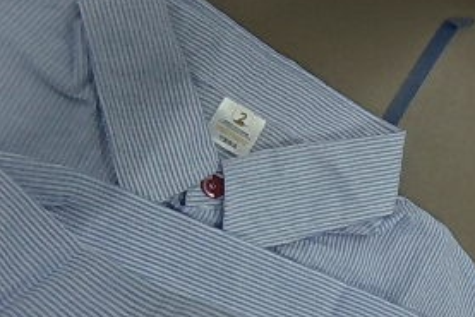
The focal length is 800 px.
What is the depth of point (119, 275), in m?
0.38
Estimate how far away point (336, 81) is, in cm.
44.6
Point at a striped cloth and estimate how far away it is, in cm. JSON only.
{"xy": [91, 93], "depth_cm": 39.2}
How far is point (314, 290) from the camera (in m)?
0.44
